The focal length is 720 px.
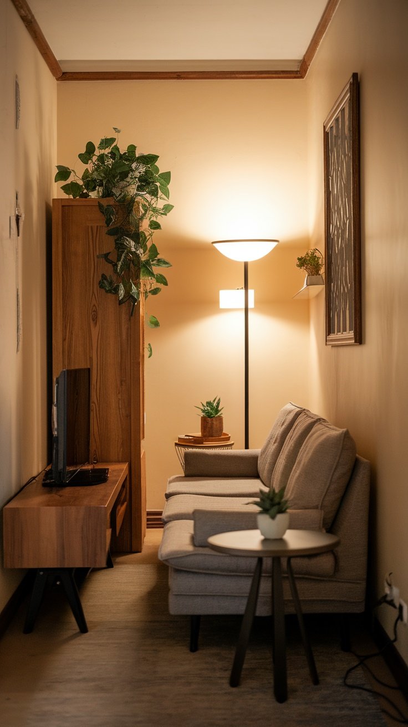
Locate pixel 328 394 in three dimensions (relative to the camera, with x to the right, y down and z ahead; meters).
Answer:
(0.77, 0.19, 4.48)

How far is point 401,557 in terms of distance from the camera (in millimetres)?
2777

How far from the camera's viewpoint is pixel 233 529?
2.97 m

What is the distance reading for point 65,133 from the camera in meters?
5.24

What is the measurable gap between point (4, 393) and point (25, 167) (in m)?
1.36

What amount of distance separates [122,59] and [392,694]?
4.36 m

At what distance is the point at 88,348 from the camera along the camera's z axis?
14.7 ft

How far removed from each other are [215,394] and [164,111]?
211 centimetres

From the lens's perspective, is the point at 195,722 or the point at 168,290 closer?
the point at 195,722

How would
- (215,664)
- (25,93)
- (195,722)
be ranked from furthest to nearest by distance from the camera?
(25,93) → (215,664) → (195,722)

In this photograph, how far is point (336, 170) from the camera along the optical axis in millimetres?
4098

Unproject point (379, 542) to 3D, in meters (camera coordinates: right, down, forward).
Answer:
(0.76, 0.78, 3.13)

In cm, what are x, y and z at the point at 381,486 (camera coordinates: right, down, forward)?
(76, 53, 309)

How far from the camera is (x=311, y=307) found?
5230mm

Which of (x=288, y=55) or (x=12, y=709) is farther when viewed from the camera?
(x=288, y=55)

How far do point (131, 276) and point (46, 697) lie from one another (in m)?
2.50

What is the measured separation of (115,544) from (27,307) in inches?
63.2

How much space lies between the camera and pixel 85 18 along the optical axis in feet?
14.4

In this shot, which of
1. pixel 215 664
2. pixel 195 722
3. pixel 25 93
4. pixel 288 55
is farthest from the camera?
pixel 288 55

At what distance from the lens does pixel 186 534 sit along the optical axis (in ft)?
10.5

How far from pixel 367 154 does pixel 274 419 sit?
8.16 ft

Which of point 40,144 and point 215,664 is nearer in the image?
point 215,664

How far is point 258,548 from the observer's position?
8.26ft
